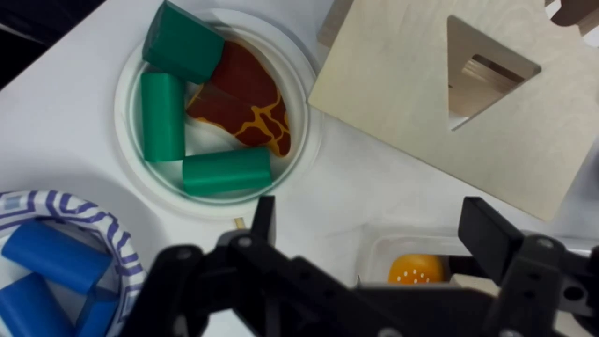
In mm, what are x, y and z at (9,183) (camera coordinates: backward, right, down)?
(-248, -211, 10)

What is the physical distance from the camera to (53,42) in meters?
0.252

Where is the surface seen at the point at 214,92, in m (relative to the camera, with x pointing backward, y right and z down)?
(-0.244, -0.063, -0.055)

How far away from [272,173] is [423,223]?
0.440ft

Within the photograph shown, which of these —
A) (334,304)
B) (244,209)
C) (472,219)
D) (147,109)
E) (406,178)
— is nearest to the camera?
(334,304)

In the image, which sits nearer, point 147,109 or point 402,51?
point 402,51

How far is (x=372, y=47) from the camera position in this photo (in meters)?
0.155

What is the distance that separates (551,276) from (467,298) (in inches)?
0.91

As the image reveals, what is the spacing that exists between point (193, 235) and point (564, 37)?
10.17 inches

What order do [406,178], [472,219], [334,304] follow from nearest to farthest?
[334,304] → [472,219] → [406,178]

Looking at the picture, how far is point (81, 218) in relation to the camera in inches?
9.02

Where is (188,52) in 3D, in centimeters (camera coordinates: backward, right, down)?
(-21.7, -7.2, -7.4)

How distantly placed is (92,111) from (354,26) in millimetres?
201

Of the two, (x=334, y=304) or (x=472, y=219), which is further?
(x=472, y=219)

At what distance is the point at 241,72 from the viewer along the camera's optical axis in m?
0.243

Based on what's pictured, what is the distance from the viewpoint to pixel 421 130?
158 mm

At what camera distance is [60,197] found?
0.223 m

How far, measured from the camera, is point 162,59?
0.705 ft

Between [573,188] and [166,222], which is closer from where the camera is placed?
[166,222]

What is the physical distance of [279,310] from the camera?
97 mm

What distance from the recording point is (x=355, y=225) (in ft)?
0.924

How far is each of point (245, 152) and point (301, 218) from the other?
72 mm

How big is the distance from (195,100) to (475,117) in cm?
17.8
